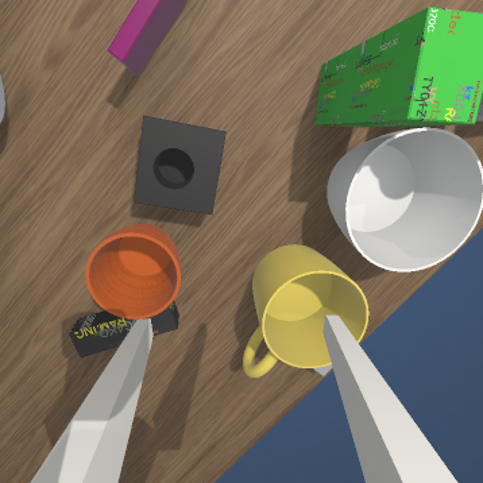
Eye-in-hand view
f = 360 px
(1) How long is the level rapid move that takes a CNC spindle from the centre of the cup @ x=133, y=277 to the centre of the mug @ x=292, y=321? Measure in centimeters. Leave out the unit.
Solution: 13.8
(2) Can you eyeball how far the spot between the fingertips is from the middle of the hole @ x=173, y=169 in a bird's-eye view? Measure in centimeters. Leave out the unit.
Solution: 5.0
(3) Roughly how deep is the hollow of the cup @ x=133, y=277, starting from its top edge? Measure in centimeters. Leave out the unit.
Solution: 5.9
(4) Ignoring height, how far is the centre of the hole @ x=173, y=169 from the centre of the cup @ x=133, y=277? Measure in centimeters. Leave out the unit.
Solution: 8.1
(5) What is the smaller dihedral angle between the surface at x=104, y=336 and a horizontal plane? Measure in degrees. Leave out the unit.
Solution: 0
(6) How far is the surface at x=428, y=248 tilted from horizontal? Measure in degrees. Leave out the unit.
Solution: 84
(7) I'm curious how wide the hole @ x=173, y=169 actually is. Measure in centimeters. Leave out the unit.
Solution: 2.9
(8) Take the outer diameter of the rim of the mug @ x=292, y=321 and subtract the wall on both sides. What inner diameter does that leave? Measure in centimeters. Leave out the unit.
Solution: 7.9
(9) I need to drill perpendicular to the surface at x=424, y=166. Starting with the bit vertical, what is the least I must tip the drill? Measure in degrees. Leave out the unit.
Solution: 78
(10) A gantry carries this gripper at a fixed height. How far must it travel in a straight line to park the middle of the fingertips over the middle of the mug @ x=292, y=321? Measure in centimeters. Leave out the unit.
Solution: 10.1
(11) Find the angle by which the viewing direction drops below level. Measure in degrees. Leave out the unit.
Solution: 72
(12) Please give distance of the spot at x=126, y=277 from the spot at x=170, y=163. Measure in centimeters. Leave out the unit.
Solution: 10.4
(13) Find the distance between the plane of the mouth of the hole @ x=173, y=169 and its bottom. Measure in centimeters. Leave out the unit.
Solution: 3.5
